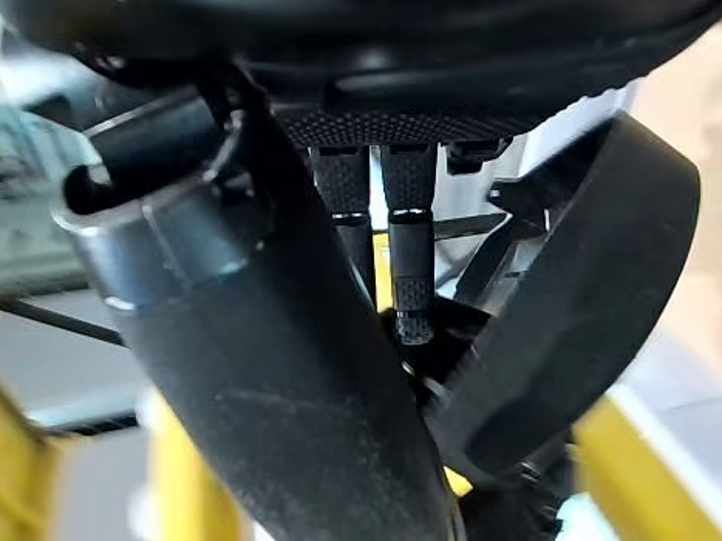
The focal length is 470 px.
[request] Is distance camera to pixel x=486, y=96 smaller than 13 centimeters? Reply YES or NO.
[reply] YES
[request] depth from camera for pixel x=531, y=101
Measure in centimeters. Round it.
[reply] 7
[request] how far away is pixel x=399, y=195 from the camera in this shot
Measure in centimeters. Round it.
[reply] 13
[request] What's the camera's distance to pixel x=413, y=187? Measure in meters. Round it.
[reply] 0.13
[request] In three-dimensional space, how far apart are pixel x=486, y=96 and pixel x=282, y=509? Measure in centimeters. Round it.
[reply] 7
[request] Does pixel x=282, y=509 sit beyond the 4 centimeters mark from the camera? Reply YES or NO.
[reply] YES
